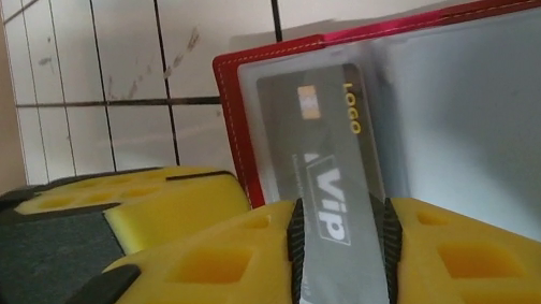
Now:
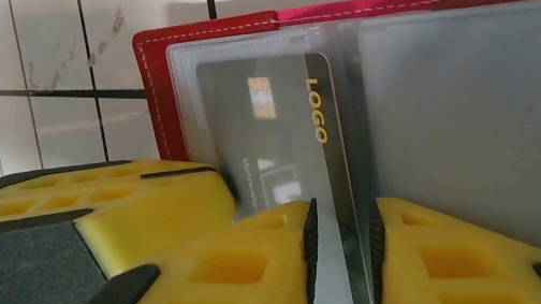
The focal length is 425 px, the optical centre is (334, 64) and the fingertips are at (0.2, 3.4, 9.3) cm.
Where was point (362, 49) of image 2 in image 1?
[389, 58]
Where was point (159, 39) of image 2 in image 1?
[232, 61]
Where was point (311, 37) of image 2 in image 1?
[348, 51]
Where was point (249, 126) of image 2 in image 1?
[298, 126]
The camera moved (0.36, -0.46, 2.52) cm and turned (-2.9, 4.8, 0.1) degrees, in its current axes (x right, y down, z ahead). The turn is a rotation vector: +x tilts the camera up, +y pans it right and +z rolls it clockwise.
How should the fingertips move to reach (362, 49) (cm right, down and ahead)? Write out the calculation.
In image 1: (389, 58)
Lens distortion: too large to triangulate
Depth ~ 9.3 cm
Right of the camera = (x - centre x) * depth / focal length = (362 - 334) * 9.3 / 425 = 0.6 cm
Down from the camera = (y - centre y) * depth / focal length = (49 - 64) * 9.3 / 425 = -0.3 cm
Offset = (right, down, depth) - fingertips = (0.6, -0.3, 9.3) - (0.2, 3.4, 9.3) = (0.4, -3.7, 0.0) cm
Between the fingers? no
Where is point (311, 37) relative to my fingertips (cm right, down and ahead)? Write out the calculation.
In image 1: (348, 51)
Lens distortion: small
With the camera's turn undone = (348, 51) rotated by (2.9, -4.8, -0.1) degrees = (312, 29)
Parallax in y = 29 - 37 = -8 px, too small to triangulate
Depth ~ 10.1 cm
Right of the camera = (x - centre x) * depth / focal length = (311 - 334) * 10.1 / 425 = -0.5 cm
Down from the camera = (y - centre y) * depth / focal length = (37 - 64) * 10.1 / 425 = -0.6 cm
Offset = (right, down, depth) - fingertips = (-0.5, -0.6, 10.1) - (0.2, 3.4, 9.3) = (-0.7, -4.0, 0.8) cm
Between the fingers? no
